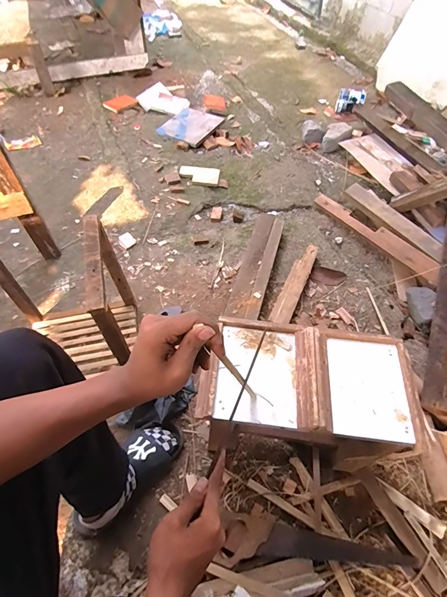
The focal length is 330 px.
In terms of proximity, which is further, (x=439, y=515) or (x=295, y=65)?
(x=295, y=65)

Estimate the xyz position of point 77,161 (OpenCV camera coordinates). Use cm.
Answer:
(-68.6, -64.0, 154.1)

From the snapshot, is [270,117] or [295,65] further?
[295,65]

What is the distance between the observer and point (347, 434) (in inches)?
21.40

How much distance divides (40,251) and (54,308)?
0.25 meters

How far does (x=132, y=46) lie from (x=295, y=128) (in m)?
1.18

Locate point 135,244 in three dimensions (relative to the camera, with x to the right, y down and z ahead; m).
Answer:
(-0.322, -0.197, 1.202)

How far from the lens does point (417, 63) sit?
1740 mm

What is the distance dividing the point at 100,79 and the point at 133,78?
0.683ft

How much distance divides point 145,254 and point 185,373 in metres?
0.90

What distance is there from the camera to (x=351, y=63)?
2161 mm

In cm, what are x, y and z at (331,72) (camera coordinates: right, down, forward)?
(67.3, -140.9, 208.9)

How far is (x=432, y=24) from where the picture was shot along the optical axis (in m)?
1.65

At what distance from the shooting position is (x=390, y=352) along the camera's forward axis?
0.62 metres

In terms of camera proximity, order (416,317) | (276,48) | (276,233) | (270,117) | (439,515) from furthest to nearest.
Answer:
(276,48) → (270,117) → (276,233) → (416,317) → (439,515)

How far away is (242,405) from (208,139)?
4.664 feet

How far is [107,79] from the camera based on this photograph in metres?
2.03

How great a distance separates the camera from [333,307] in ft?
3.38

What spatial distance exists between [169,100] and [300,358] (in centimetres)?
179.8

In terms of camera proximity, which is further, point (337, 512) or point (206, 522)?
point (337, 512)

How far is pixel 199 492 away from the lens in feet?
1.36

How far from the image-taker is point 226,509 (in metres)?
0.73

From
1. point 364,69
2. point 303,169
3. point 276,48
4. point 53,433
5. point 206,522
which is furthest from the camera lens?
point 276,48
